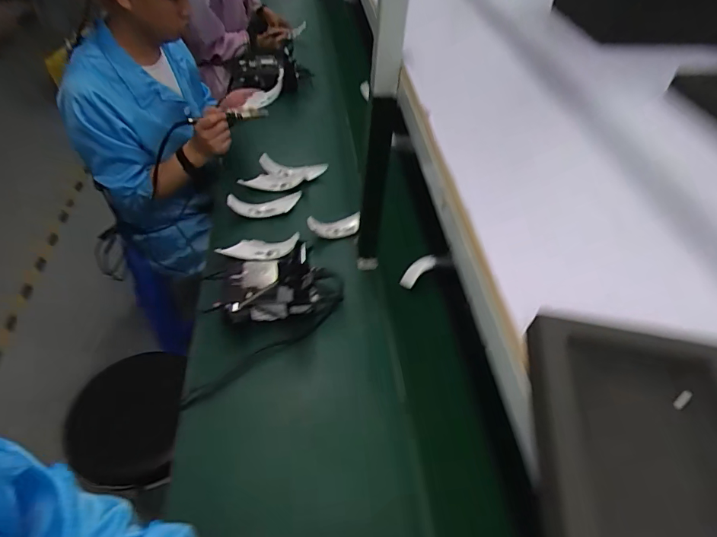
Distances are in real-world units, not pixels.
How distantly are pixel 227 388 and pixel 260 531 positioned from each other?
25.6 centimetres

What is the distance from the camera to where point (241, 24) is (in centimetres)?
171.8

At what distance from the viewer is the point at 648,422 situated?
0.310 meters

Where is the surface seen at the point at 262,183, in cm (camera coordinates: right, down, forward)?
(-26.4, -23.2, 117.1)

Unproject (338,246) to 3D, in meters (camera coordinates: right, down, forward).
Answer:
(-0.050, -0.053, 1.049)

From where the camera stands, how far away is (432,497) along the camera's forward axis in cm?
78.5

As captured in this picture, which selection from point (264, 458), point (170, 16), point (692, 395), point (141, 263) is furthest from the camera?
point (141, 263)

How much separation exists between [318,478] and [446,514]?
0.789 ft

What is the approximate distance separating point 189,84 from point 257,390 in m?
0.864

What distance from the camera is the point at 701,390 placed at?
0.304 metres

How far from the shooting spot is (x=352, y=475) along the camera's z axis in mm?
783

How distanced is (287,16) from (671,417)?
199.8cm

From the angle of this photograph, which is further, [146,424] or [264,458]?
[146,424]

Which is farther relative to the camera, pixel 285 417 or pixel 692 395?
pixel 285 417

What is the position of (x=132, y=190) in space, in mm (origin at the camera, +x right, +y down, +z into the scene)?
(-540, -187, 1023)

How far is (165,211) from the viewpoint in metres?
1.171

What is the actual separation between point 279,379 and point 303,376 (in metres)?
0.045

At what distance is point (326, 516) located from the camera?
2.512ft

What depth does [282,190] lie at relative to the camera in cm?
115.5

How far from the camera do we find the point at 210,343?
0.794 m

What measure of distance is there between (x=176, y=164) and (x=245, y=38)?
3.130ft

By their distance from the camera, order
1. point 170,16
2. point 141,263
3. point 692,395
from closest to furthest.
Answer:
1. point 692,395
2. point 170,16
3. point 141,263

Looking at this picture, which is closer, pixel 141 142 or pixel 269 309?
pixel 269 309
